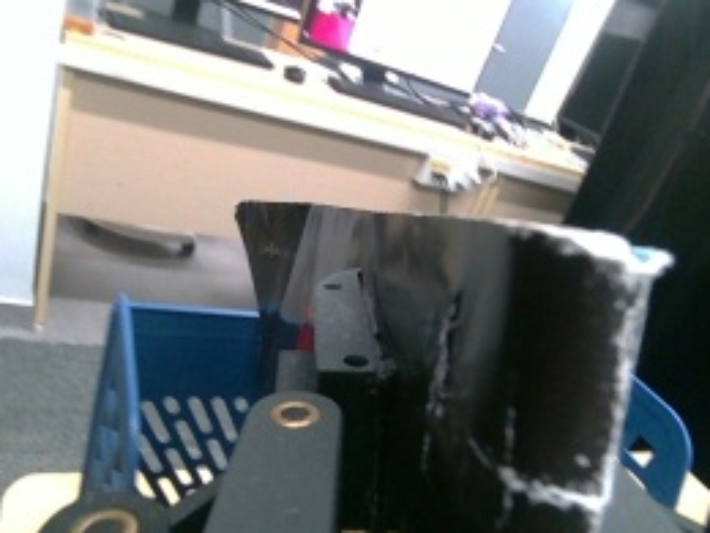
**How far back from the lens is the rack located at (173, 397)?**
About 0.25 meters

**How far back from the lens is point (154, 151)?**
About 1.41 meters

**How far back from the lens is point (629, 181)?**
About 1.57 meters

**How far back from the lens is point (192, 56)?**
About 1.46 meters

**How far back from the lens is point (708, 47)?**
About 1.44 meters

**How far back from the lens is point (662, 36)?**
About 1.48 meters

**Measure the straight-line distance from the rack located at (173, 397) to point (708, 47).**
About 1.59 meters

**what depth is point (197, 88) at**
About 1.35 meters

